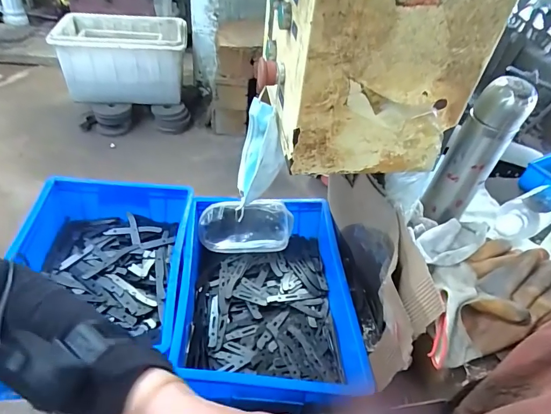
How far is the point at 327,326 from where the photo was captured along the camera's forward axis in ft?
2.299

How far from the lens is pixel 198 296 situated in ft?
2.446

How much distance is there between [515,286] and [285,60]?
40.8 cm

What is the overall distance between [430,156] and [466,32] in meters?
0.157

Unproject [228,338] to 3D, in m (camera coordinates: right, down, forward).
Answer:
(-0.085, 0.235, 0.681)

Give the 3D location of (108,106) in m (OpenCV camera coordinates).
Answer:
(-0.884, -0.533, 2.000)

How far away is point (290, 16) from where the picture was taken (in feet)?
1.415

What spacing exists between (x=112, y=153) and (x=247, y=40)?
1.013 m

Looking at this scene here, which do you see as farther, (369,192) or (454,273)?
(369,192)

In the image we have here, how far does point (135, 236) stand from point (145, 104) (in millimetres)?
1483

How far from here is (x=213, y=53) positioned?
2126mm

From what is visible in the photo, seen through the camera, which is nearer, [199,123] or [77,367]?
[77,367]

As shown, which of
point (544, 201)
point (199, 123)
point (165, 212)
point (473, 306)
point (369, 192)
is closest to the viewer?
point (473, 306)

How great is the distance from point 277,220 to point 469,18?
522 millimetres

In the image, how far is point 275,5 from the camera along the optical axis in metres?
0.496

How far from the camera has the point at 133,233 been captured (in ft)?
2.722

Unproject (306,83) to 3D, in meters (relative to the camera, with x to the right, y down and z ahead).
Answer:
(0.032, -0.127, 0.391)

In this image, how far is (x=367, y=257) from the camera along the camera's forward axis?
2.251ft

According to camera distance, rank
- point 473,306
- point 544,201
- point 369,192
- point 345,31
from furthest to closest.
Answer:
1. point 544,201
2. point 369,192
3. point 473,306
4. point 345,31

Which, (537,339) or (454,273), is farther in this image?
(454,273)

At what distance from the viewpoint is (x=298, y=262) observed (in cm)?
81.2

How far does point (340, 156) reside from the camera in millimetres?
467

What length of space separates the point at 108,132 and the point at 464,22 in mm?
2103
